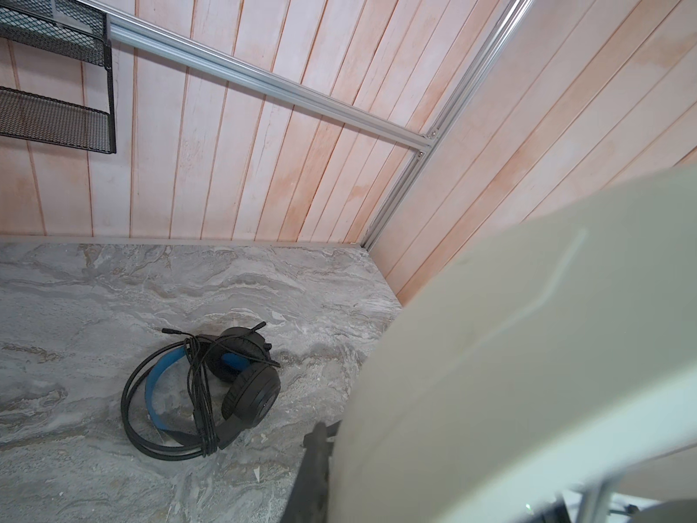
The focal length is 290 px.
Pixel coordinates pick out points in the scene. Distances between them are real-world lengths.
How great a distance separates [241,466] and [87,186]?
55.0 cm

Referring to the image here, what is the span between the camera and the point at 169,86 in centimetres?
50.9

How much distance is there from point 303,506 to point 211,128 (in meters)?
0.661

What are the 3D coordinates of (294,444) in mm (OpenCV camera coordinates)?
(-95, 299, 503)

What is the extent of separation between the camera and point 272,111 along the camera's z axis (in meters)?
0.626

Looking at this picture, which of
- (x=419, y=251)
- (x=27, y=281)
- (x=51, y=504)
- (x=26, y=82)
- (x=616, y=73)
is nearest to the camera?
(x=51, y=504)

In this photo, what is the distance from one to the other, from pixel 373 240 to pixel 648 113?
0.701 m

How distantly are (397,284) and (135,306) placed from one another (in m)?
0.734

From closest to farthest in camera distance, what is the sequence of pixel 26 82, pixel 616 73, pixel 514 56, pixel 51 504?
pixel 51 504 → pixel 26 82 → pixel 616 73 → pixel 514 56

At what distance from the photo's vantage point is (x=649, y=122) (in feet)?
1.850

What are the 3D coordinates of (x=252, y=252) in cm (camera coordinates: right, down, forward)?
(-25.5, -2.1, 76.5)

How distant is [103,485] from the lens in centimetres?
36.0

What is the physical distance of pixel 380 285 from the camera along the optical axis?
3.060 ft

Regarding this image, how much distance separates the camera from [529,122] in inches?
27.68

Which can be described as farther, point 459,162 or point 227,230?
point 459,162

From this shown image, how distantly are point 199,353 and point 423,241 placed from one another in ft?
2.240

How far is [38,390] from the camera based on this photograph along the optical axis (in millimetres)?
390

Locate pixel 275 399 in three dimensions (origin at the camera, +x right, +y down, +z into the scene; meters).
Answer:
(-0.127, 0.223, 0.496)

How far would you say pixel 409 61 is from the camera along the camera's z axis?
0.695 m

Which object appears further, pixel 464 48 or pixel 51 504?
pixel 464 48

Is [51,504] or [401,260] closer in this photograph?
[51,504]

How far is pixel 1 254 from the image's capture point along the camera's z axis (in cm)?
48.0

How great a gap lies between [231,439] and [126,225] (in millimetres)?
489
